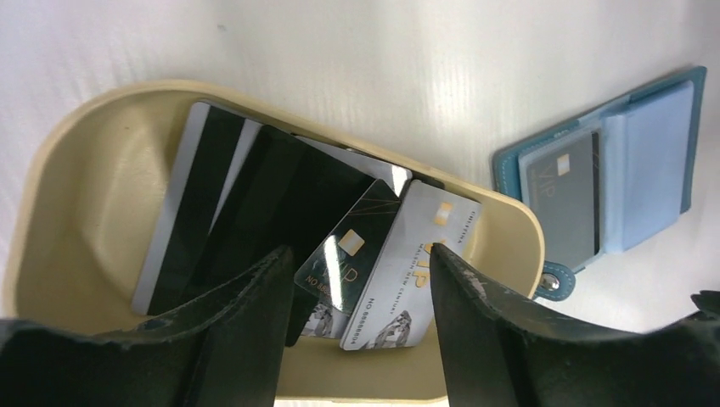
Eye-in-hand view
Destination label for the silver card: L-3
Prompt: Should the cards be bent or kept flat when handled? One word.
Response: Flat

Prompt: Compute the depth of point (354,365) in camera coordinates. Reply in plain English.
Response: Maybe 17.1 cm.

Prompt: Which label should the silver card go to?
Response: The silver card should go to L-3.

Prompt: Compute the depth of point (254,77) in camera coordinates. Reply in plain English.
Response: About 14.0 cm.

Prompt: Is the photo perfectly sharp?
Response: No, it looks somewhat soft and blurry.

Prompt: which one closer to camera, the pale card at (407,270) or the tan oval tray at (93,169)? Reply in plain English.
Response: the tan oval tray

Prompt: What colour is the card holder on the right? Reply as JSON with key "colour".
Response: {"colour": "blue"}

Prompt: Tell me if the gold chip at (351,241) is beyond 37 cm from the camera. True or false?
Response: False

